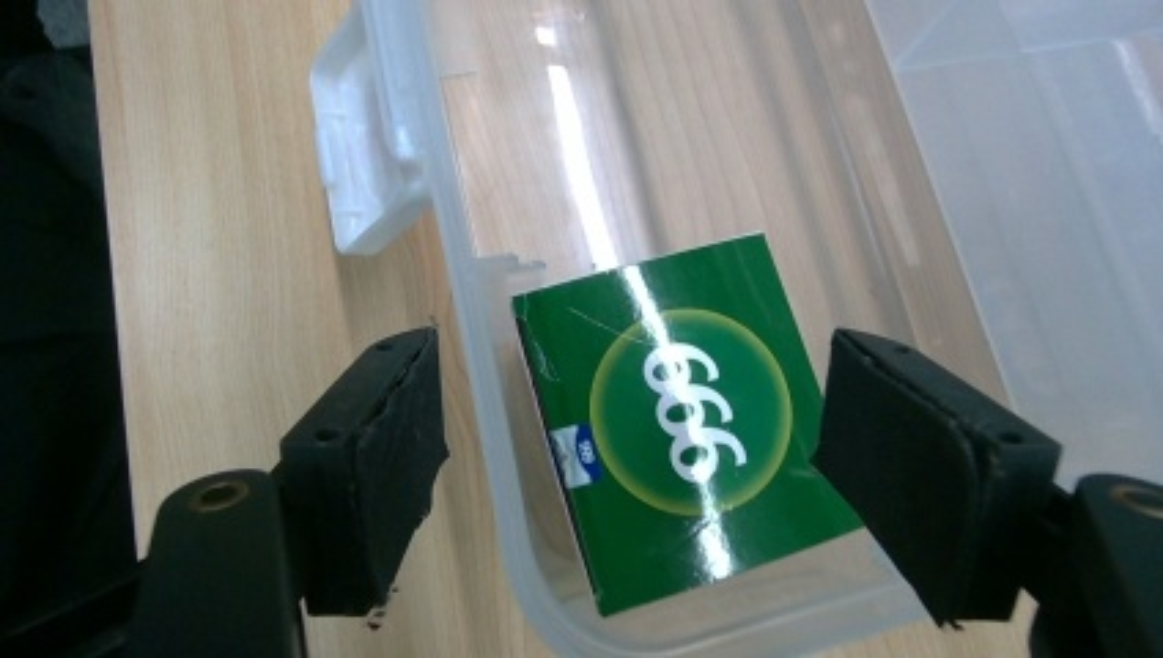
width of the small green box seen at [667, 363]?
7.5 cm
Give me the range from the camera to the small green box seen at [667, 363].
16.1 cm
